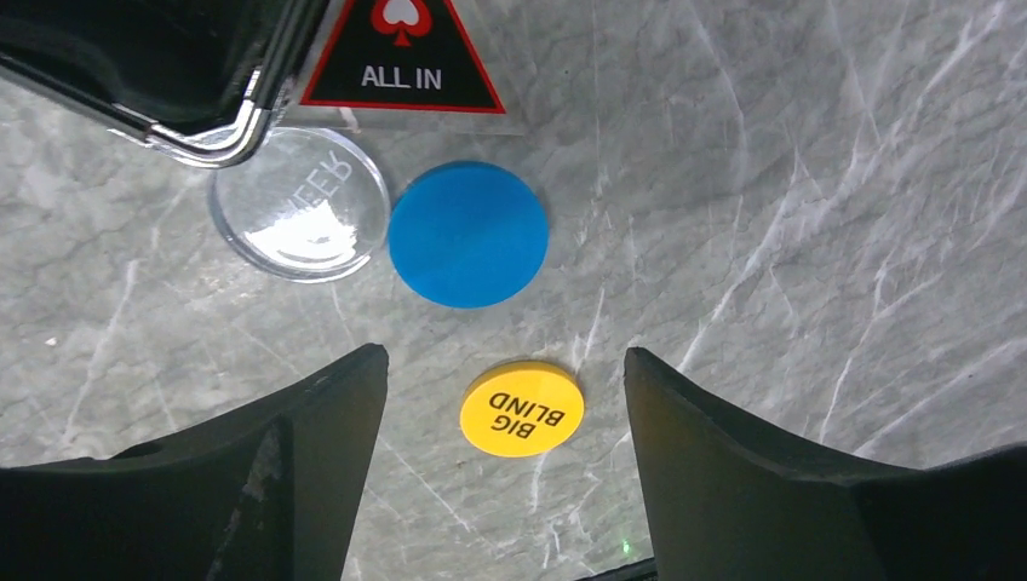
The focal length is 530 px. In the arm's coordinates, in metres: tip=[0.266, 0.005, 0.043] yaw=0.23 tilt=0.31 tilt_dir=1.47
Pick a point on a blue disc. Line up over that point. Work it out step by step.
Blue disc: at (469, 229)
Going straight down, the gripper lands at: (496, 289)
Offset right in the image ~ -0.008 m
Offset up in the image ~ 0.022 m
Image right, in the arm's axes = (cos(yaw), sin(yaw)) = (cos(0.23), sin(0.23)) = (0.974, 0.228)
Image up, in the arm's axes = (-sin(yaw), cos(yaw)) = (-0.228, 0.974)
Move = offset right * image right + offset up * image up = -0.008 * (0.974, 0.228) + 0.022 * (-0.228, 0.974) = (-0.013, 0.020) m
Goal = tip + move = (0.266, 0.005) + (-0.013, 0.020) = (0.253, 0.025) m
Length of the move = sqrt((-0.013)**2 + 0.020**2) = 0.024 m
Already lined up (within 0.02 m)? 0.024 >= 0.02, so no
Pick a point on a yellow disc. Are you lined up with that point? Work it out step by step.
Yellow disc: at (522, 412)
Going straight down, the gripper lands at: (496, 289)
Offset right in the image ~ 0.008 m
Offset up in the image ~ -0.061 m
Image right, in the arm's axes = (cos(yaw), sin(yaw)) = (cos(0.23), sin(0.23)) = (0.974, 0.228)
Image up, in the arm's axes = (-sin(yaw), cos(yaw)) = (-0.228, 0.974)
Move = offset right * image right + offset up * image up = 0.008 * (0.974, 0.228) + (-0.061) * (-0.228, 0.974) = (0.022, -0.058) m
Goal = tip + move = (0.266, 0.005) + (0.022, -0.058) = (0.288, -0.053) m
Length of the move = sqrt(0.022**2 + (-0.058)**2) = 0.062 m
Lined up (within 0.02 m)? 0.062 >= 0.02, so no
